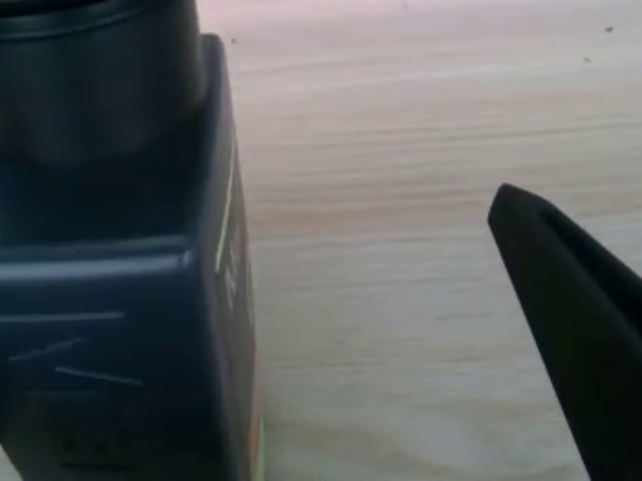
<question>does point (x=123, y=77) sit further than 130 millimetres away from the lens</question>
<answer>Nope.</answer>
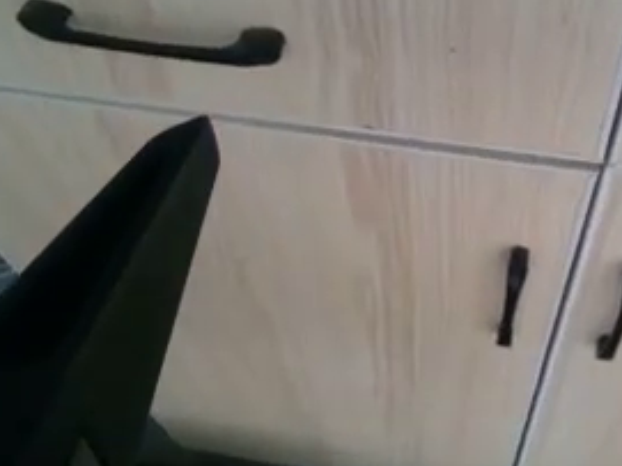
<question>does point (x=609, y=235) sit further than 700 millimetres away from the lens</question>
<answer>Nope.</answer>
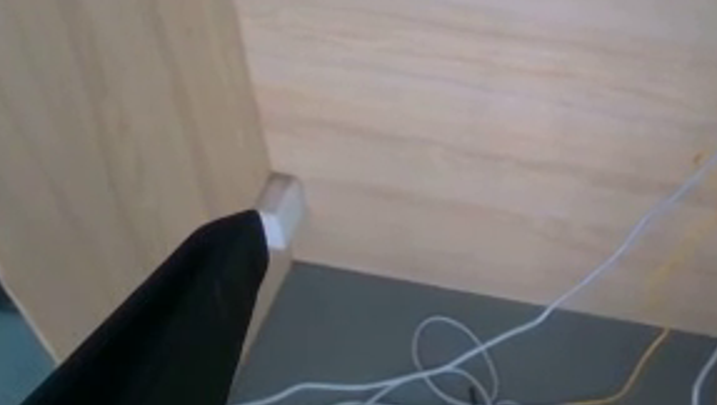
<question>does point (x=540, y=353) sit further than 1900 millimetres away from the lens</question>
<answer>Nope.</answer>
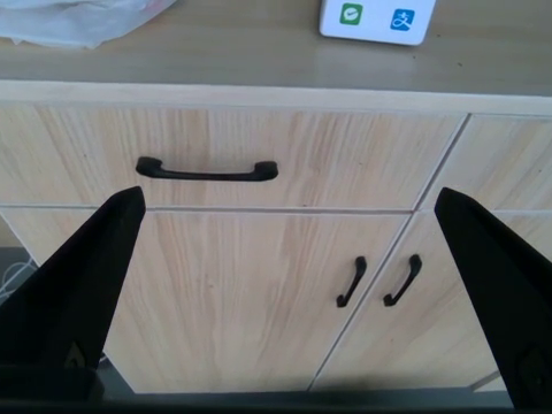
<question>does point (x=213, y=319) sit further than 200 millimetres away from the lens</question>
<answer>Yep.</answer>
